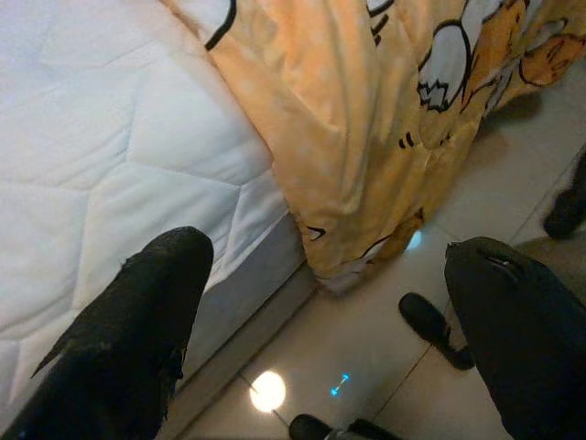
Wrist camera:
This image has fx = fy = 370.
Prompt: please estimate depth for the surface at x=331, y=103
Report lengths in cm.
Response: It's 31.6 centimeters away.

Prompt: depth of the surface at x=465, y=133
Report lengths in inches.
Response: That's 23.2 inches.

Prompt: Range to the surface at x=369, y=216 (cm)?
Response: I'd say 49.4 centimeters.

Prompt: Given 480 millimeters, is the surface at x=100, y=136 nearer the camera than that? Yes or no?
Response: Yes.

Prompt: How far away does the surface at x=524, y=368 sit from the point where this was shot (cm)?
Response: Somewhere near 6.9 centimeters.

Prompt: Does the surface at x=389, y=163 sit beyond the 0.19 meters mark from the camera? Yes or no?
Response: Yes.

